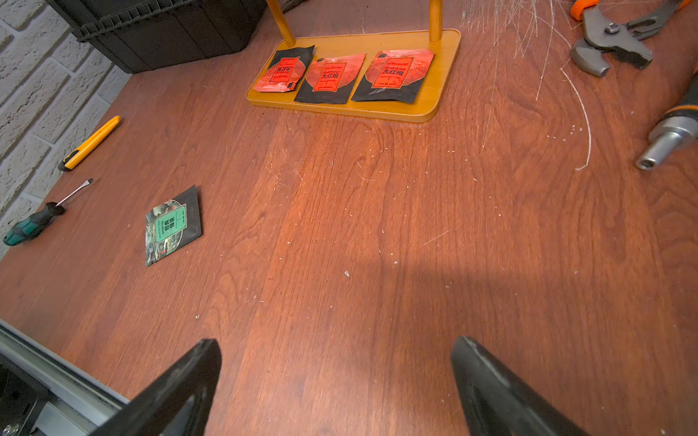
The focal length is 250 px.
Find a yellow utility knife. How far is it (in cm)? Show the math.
Pixel: (88, 146)
Endpoints: (61, 170), (118, 116)
Apparent size = √((118 − 61)² + (170 − 116)²) = 79 px
True size ≈ 15.6 cm
Distance from the camera = focal length × true size ÷ apparent size = 250 × 15.6 ÷ 79 = 49.4 cm
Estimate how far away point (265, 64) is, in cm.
42.3
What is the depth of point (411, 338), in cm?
19.8
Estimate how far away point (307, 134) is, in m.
0.334
